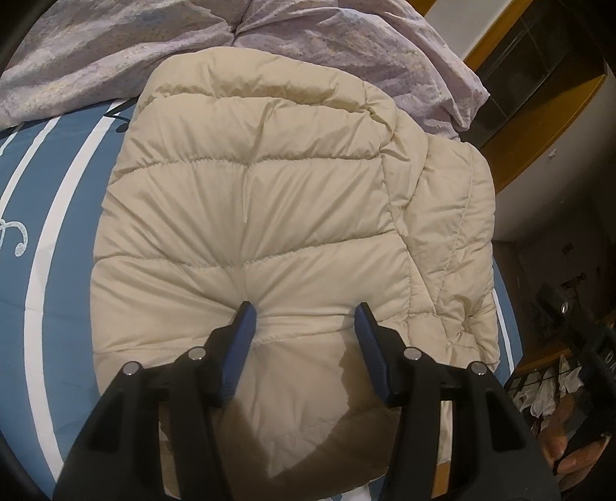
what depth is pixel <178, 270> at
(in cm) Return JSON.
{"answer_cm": 10.0}
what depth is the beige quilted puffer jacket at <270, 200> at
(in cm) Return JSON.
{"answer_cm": 11.2}
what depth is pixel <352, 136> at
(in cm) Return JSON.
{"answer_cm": 13.1}
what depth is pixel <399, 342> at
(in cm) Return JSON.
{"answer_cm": 8.2}
